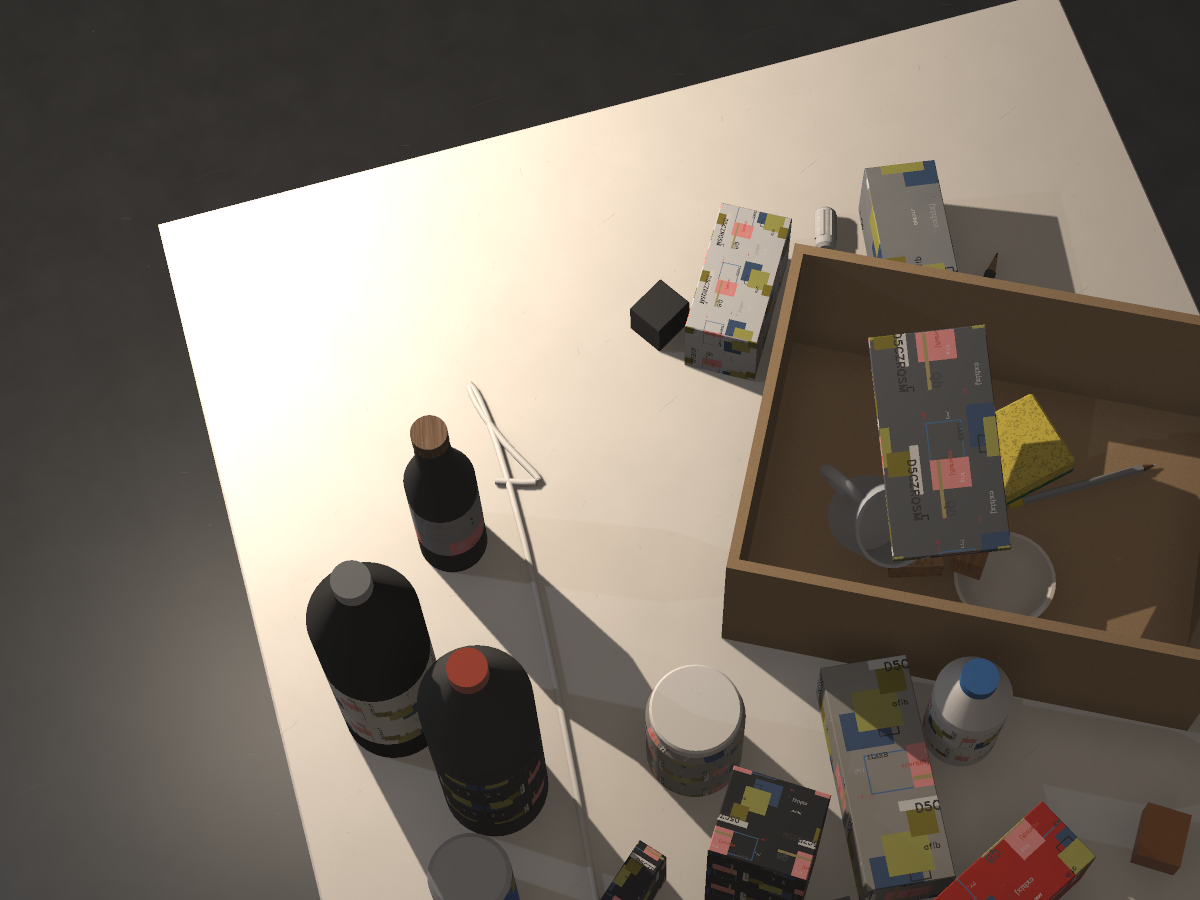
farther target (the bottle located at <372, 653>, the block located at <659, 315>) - The block.
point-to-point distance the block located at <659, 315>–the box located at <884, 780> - 0.47 m.
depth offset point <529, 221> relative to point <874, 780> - 0.29 m.
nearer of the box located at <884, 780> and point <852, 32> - The box located at <884, 780>.
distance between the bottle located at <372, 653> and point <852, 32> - 1.59 m.
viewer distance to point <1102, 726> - 1.94 m.
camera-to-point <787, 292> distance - 1.92 m.
